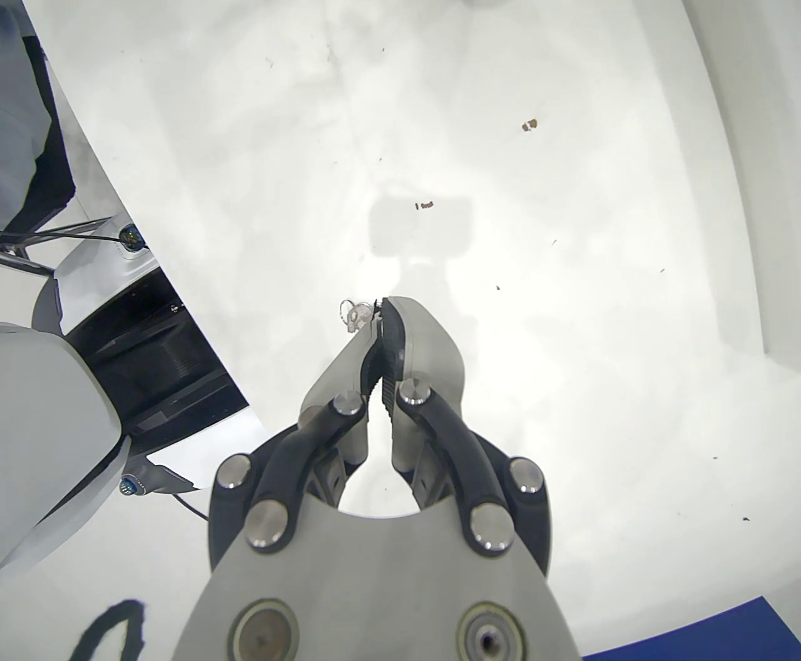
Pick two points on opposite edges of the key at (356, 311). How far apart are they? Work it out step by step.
Actual size ≈ 2.7 cm
Endpoints: (342, 320), (371, 304)
Size in pixels = sqrt((371 - 342)^2 + (320 - 304)^2) = 33 px
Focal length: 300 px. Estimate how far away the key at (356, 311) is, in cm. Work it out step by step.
Distance = focal length * actual size / size in pixels = 300 * 2.7 / 33 = 24.5 cm
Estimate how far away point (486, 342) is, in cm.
22.8
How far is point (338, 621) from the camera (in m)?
0.046
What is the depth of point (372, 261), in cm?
22.3
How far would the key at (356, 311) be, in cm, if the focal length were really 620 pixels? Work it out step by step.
Distance = focal length * actual size / size in pixels = 620 * 2.7 / 33 = 50.7 cm
